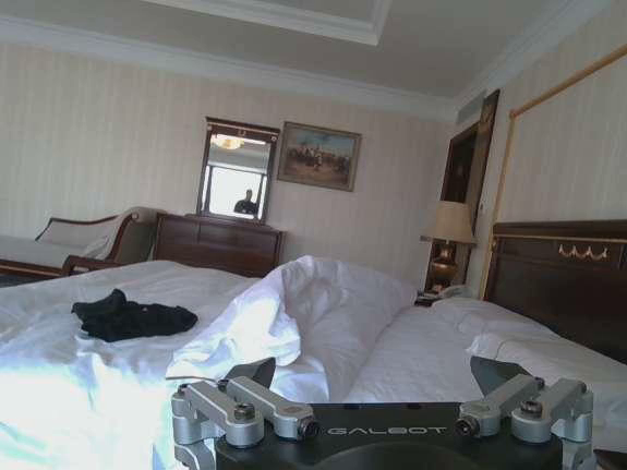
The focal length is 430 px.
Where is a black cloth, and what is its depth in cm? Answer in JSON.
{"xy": [115, 318], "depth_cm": 111.9}
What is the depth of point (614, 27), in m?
2.01
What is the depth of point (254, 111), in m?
4.32
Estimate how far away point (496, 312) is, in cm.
222.9
